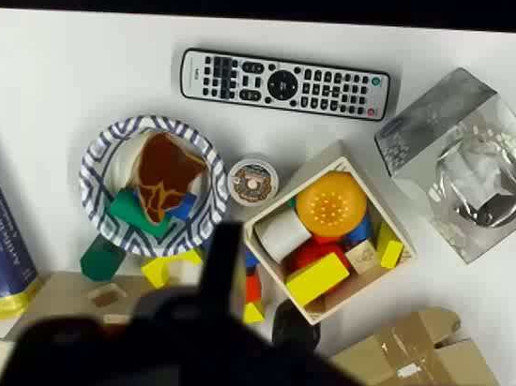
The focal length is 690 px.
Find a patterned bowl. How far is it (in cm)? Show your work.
Position in the image: (189, 233)
Edge pixels: (81, 192), (226, 179)
Apparent span = √((226 - 81)² + (192 - 179)²) = 146 px
Real span ≈ 14.6 cm
Depth = focal length × real span / apparent span = 690 × 14.6 / 146 = 69.0 cm
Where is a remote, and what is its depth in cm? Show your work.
Position in the image: (235, 79)
Edge pixels: (180, 72), (388, 97)
Apparent span = √((388 - 180)² + (97 - 72)²) = 209 px
Real span ≈ 20.7 cm
Depth = focal length × real span / apparent span = 690 × 20.7 / 209 = 68.3 cm
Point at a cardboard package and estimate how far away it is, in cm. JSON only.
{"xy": [401, 360], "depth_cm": 73.1}
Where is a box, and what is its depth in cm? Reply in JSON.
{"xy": [455, 140], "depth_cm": 58.2}
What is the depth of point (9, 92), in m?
0.69
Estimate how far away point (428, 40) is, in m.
0.67
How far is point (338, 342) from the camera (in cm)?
77.1
